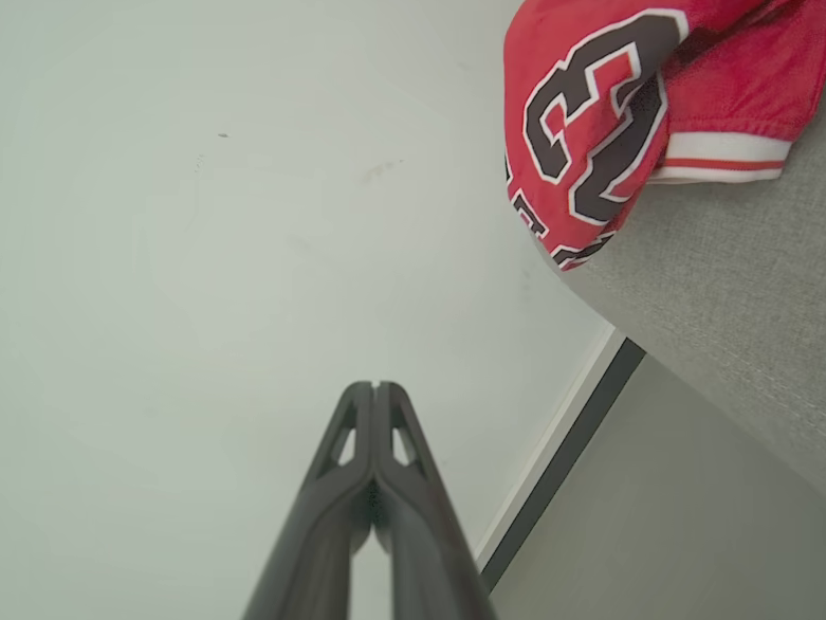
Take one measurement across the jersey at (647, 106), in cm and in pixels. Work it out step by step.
Actual span: about 12.0 cm
Edge pixels: (505, 106), (815, 106)
Span in pixels = 815 - 505 = 310 px
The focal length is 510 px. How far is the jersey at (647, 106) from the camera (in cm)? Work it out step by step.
Depth = focal length * actual span / span in pixels = 510 * 12.0 / 310 = 19.7 cm
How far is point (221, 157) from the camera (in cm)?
54.5
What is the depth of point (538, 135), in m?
0.226
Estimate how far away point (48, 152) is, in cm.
52.7
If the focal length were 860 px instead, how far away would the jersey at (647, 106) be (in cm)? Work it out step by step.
Depth = focal length * actual span / span in pixels = 860 * 12.0 / 310 = 33.3 cm
